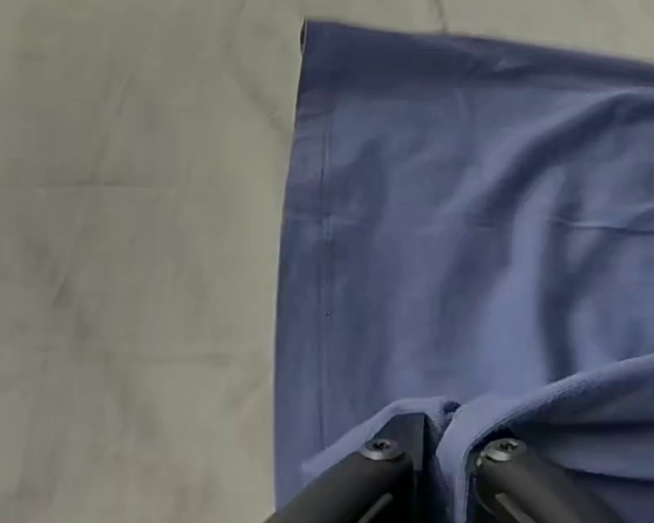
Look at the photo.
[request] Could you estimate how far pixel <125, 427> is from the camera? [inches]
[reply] That's 6.2 in.
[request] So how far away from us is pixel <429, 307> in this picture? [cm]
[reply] The camera is 17.8 cm from pixel <429, 307>.
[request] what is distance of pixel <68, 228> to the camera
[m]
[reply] Its depth is about 0.203 m.
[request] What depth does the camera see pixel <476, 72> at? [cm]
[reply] I'd estimate 25.3 cm.
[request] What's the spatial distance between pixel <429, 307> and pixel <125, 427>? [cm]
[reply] Around 12.2 cm.
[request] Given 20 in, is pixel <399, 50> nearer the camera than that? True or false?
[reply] True
